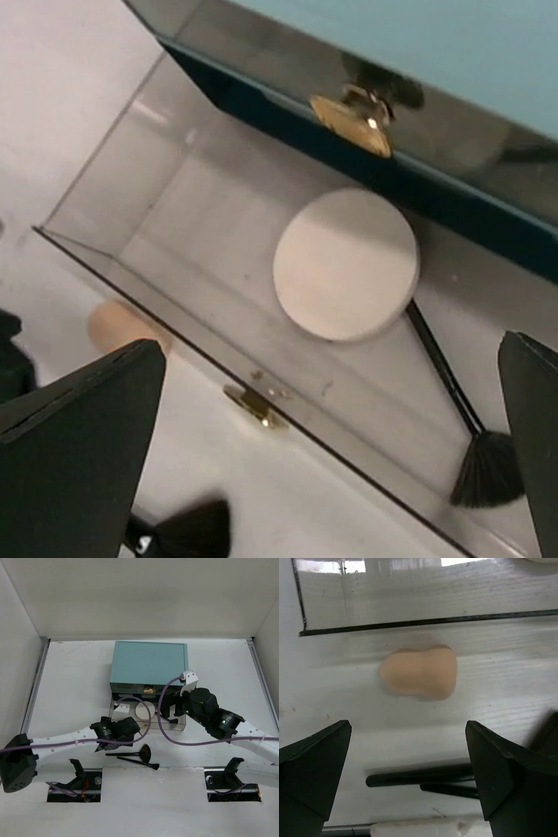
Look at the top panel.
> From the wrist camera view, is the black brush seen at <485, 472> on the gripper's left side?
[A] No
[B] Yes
[A] No
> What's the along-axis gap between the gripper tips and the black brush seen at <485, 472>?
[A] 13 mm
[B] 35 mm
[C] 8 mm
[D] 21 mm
[B] 35 mm
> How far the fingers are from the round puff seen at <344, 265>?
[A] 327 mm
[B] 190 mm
[B] 190 mm
